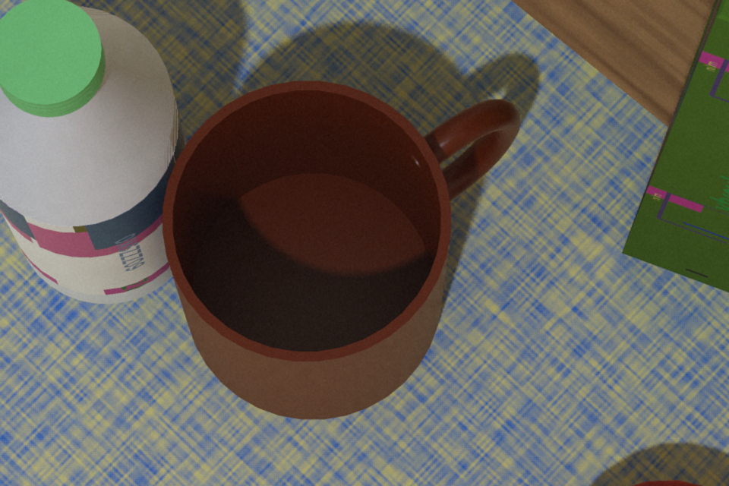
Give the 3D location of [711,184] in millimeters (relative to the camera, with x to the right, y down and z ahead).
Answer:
(101, -17, 825)

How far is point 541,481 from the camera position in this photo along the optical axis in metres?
0.92

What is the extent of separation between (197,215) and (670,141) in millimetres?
174

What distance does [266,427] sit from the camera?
928 millimetres

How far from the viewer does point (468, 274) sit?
3.083 ft

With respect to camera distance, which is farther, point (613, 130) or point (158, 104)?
point (613, 130)

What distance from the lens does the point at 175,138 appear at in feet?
2.72

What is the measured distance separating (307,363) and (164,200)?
64 millimetres

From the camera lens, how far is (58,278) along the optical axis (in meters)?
0.91

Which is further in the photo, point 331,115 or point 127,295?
point 127,295

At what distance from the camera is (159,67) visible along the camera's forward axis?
2.676 ft

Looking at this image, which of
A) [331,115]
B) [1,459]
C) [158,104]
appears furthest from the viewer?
[1,459]

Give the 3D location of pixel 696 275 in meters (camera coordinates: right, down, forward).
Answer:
(0.109, 0.011, 0.931)

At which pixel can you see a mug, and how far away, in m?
(320, 240), 0.938 m

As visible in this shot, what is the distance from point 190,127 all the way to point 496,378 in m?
0.13

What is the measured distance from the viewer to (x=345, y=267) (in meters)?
0.94

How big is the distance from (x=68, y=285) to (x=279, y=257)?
0.07 metres

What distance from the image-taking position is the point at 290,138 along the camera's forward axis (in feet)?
2.94
